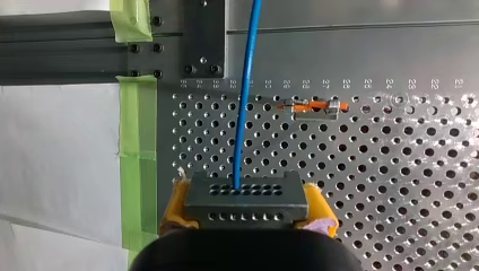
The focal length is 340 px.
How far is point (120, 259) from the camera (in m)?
0.442
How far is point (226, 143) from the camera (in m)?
0.386
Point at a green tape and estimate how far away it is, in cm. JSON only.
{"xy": [133, 18], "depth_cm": 39.5}
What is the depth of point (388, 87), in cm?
33.5
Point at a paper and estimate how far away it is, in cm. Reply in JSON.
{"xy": [60, 119], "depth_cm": 44.6}
